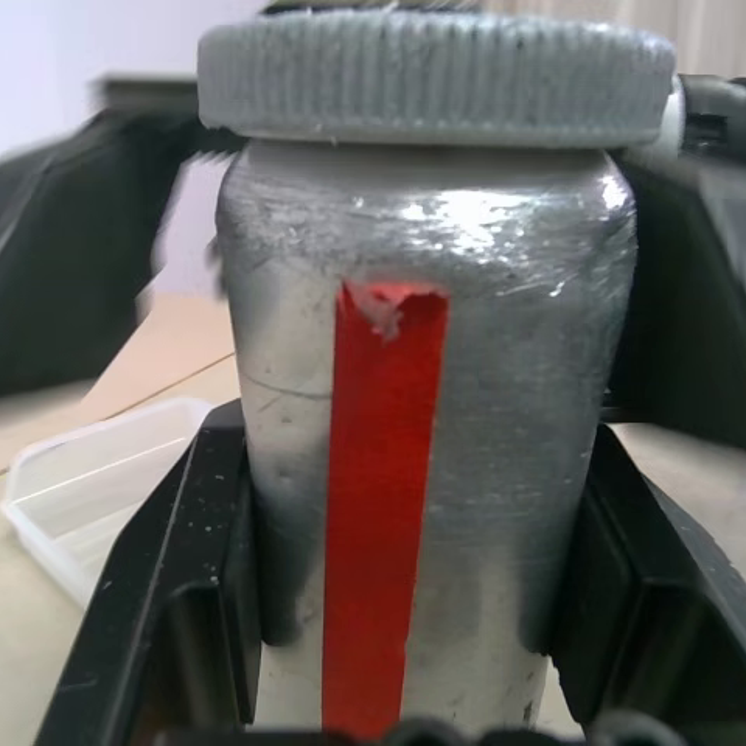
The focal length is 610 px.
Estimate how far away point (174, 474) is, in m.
0.07
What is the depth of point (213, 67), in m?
0.06
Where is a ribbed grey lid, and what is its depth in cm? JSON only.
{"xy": [437, 80], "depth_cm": 5.2}
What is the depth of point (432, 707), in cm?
7.1
